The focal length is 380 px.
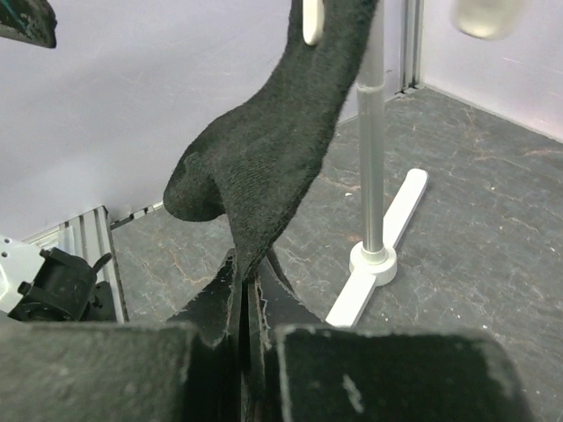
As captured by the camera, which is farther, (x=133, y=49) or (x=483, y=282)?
(x=133, y=49)

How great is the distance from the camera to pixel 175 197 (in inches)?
6.28

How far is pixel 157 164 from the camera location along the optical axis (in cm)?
73.1

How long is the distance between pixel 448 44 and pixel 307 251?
0.522 meters

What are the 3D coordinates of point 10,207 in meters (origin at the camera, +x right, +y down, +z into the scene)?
(-0.489, -0.007, 0.645)

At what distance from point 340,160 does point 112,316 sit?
45.2 centimetres

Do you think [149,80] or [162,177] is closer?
[149,80]

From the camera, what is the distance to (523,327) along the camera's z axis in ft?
1.381

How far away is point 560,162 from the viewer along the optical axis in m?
0.590

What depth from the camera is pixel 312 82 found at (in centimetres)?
10.3

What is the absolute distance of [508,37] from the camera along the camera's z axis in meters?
0.653

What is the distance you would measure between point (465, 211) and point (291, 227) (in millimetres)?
246

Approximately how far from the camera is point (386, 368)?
33 millimetres

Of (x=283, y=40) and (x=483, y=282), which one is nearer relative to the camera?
(x=483, y=282)

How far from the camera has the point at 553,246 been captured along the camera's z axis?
48.8cm

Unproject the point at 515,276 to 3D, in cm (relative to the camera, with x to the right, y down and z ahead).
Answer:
(27.2, 7.7, 46.6)

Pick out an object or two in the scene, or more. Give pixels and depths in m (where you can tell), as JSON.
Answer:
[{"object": "clip", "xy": [311, 22]}, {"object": "sock", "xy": [266, 149], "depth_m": 0.117}]

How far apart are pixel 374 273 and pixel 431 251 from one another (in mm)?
96
